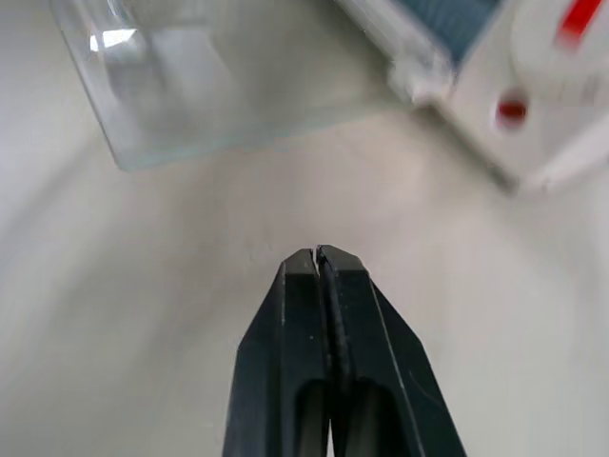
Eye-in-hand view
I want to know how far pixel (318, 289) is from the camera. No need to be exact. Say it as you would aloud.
Seventy-two millimetres.
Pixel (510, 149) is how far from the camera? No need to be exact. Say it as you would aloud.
One hundred seventy-one millimetres.
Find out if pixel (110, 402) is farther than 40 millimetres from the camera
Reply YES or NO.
YES.
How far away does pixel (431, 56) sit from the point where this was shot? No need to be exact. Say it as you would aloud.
One hundred seventy-eight millimetres.
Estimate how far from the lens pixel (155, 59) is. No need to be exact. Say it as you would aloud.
One hundred ninety-five millimetres.
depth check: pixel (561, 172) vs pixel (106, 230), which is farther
Pixel (561, 172).
